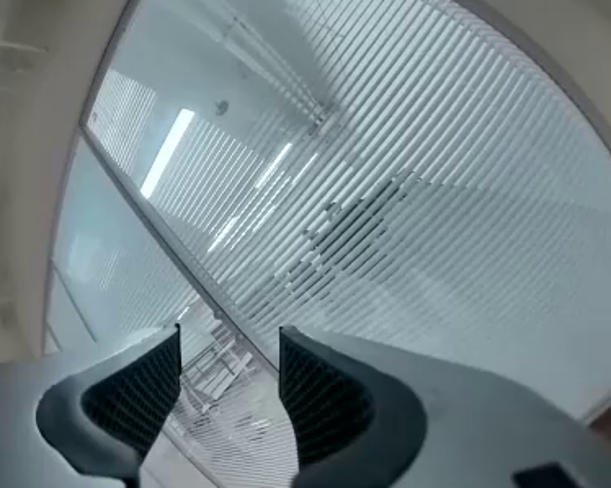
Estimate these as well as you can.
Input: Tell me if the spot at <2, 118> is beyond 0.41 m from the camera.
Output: yes
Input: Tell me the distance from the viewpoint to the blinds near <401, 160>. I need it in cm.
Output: approx. 52 cm
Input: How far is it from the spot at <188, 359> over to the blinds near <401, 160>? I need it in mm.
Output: approx. 919 mm
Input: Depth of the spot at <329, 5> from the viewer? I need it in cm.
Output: approx. 44 cm
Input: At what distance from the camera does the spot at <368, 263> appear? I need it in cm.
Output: approx. 60 cm
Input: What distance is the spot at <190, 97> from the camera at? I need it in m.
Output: approx. 0.57 m
